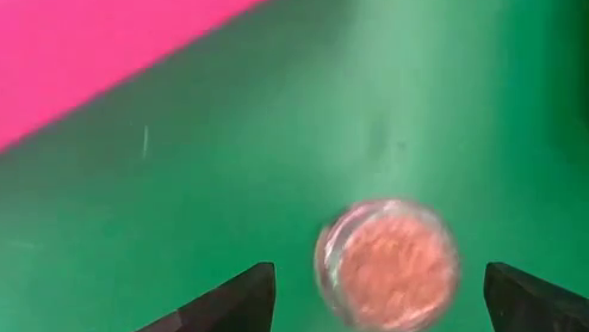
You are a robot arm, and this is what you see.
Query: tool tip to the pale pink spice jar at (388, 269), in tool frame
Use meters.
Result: 0.001 right; 0.006 up; 0.006 back
